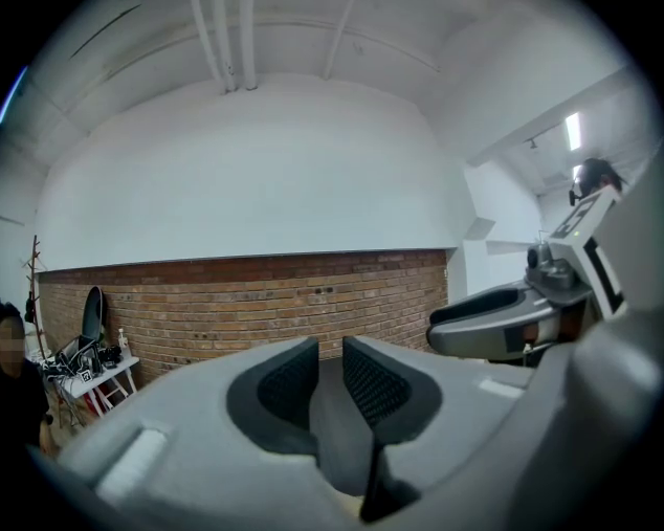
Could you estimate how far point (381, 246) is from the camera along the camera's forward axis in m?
0.94

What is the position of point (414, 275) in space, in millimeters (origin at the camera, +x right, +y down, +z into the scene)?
(637, 83, 1142)

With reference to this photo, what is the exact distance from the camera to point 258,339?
858mm

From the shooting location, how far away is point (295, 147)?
0.84m

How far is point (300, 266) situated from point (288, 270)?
73 millimetres

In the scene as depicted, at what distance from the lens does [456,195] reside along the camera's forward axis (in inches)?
41.29

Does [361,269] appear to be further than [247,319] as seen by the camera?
Yes

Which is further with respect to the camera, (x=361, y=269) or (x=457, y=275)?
(x=457, y=275)

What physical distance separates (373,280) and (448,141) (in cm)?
150.8

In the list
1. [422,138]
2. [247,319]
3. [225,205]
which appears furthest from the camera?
[422,138]

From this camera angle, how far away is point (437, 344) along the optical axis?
0.11 meters

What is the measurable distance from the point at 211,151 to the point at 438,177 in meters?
1.75

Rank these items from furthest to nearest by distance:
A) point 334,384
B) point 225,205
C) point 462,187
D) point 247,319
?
point 462,187
point 247,319
point 225,205
point 334,384

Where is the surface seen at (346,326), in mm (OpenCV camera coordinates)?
(91, 397, 990)

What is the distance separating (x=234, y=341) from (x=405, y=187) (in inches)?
60.84

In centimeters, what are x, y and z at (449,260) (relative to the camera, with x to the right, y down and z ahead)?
(104.5, -4.3, 121.0)

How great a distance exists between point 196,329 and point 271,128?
1.38 metres

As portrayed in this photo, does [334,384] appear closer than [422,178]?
Yes

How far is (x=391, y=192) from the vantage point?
0.98m

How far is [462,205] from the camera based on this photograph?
3.320 ft

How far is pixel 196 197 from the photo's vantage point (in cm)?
69.3

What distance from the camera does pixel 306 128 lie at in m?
0.86

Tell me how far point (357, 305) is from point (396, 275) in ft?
1.19
